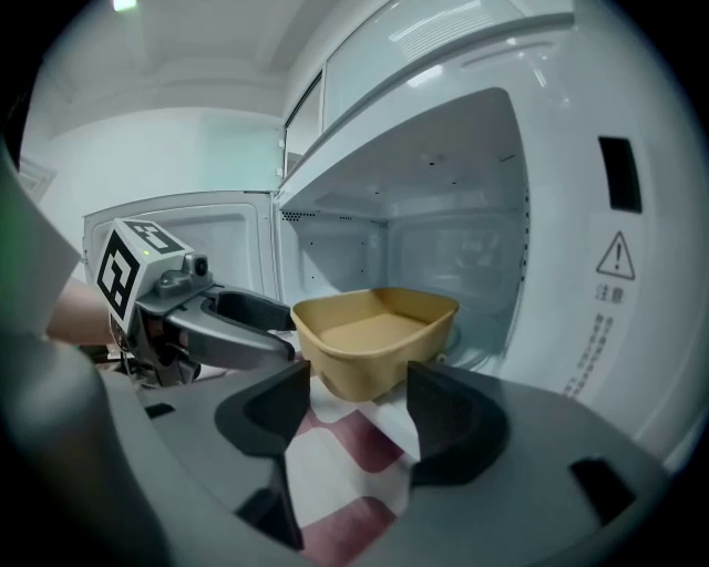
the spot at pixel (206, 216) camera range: 18.7 cm
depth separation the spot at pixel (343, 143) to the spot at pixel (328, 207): 15.6 cm
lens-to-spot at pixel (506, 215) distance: 20.2 cm
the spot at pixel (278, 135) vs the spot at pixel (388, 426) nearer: the spot at pixel (388, 426)
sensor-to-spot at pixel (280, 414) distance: 5.9 cm
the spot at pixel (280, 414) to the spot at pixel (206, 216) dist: 27.1 cm
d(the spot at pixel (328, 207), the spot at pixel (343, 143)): 16.1 cm
